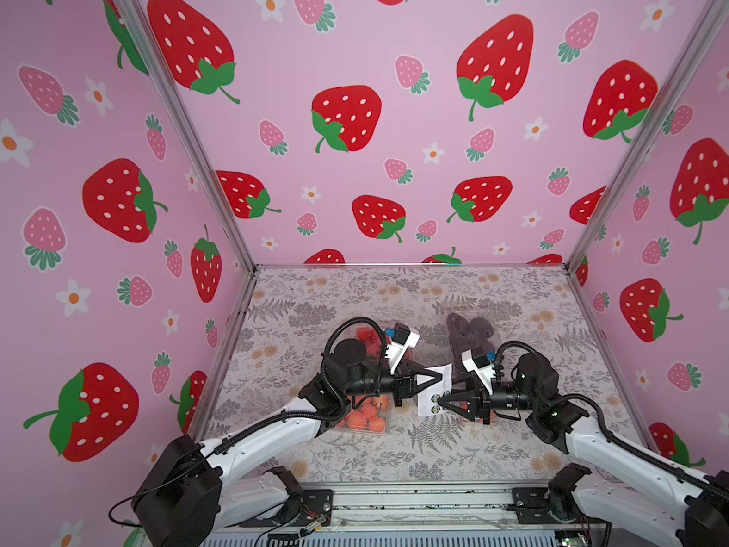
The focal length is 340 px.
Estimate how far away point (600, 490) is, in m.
0.608
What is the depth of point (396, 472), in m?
0.806
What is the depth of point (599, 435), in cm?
55.2
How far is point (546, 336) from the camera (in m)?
1.051
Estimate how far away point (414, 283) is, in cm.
119.2
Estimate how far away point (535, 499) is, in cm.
76.1
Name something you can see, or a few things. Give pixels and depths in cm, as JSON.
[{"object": "aluminium front rail", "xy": [488, 508], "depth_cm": 76.5}]
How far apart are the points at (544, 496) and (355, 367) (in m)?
0.554
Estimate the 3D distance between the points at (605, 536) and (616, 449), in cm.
33.9
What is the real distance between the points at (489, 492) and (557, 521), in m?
0.146
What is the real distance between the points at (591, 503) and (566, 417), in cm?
16.2
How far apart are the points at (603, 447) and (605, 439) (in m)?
0.014
